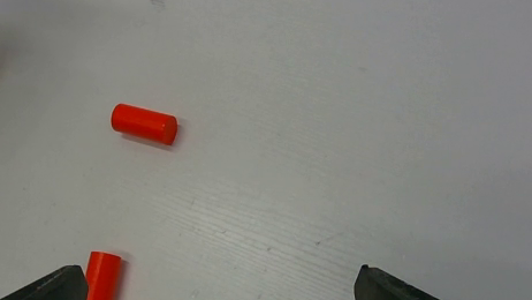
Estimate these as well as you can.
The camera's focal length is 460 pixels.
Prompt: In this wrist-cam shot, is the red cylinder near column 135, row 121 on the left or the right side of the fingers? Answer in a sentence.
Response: In this image, the red cylinder near column 135, row 121 sits on the gripper's left.

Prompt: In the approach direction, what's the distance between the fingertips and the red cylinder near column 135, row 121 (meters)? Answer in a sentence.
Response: The forward distance from the fingertips along the tool axis to the red cylinder near column 135, row 121 is 0.209 meters.

